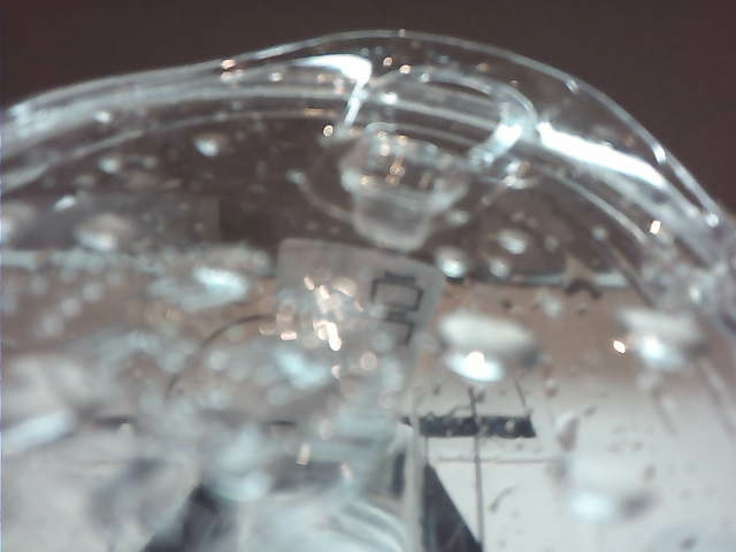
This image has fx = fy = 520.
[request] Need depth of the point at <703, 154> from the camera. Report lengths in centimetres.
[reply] Maybe 34.5 centimetres.
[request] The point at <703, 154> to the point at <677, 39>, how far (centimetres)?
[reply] They're about 8.5 centimetres apart.
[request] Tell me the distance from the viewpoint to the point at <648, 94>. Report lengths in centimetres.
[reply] Estimated at 31.7 centimetres.
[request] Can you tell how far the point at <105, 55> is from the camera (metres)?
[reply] The point at <105, 55> sits about 0.282 metres away.
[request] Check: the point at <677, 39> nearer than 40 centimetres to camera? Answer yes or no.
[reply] yes
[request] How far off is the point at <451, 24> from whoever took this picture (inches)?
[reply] About 11.2 inches.
